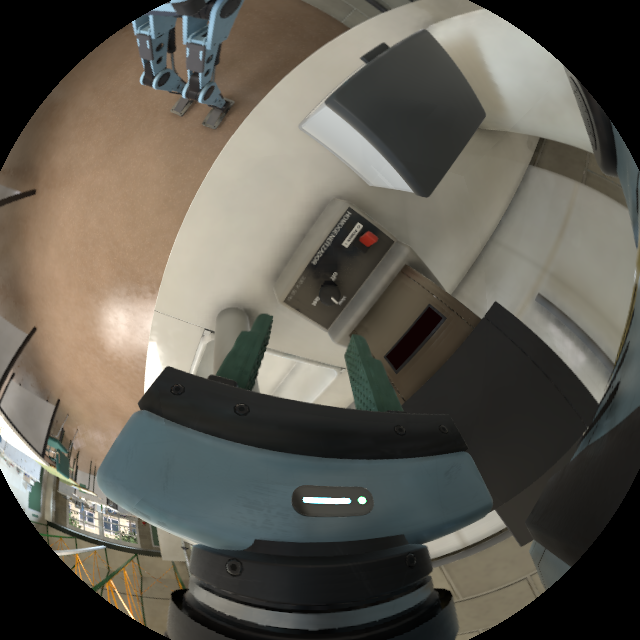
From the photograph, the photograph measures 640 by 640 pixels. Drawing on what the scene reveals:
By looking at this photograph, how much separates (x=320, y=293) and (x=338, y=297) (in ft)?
0.077

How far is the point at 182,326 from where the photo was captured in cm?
32.0

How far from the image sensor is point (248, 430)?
48mm

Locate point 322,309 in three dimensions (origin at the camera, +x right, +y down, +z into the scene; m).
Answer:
(0.003, -0.015, 0.296)

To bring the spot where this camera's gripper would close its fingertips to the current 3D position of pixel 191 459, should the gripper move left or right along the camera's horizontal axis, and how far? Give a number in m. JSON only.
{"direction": "left", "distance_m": 0.022}

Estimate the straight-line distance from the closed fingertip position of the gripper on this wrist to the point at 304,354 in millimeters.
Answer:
317

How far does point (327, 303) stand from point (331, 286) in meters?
0.023

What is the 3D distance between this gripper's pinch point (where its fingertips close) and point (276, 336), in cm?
26.6

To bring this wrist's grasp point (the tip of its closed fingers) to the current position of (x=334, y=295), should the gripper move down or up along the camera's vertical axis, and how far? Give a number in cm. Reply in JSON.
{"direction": "up", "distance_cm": 4.3}

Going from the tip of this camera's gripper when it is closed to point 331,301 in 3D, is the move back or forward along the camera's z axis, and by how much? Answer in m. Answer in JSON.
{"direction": "forward", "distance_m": 0.118}

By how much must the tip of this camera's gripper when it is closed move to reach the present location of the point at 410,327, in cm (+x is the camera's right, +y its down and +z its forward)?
(10.6, -0.4, 6.6)

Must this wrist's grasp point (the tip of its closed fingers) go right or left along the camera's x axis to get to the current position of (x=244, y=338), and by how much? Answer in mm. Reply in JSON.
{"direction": "left", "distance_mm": 33}

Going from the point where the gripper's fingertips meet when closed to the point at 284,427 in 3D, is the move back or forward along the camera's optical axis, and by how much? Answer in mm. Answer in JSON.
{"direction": "back", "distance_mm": 99}

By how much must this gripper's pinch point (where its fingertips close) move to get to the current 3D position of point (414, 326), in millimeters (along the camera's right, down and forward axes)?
(109, -5, 62)

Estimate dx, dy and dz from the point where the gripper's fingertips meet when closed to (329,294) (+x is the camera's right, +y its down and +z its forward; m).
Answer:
(0.019, -0.044, 0.114)

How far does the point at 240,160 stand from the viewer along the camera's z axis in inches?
8.29

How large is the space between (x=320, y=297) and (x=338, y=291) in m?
0.024

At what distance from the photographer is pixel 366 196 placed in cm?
29.8

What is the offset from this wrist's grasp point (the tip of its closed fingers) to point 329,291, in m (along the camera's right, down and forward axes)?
(0.019, -0.048, 0.113)

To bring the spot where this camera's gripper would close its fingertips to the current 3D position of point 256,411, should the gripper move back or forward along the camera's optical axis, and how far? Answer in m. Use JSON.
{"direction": "back", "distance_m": 0.097}
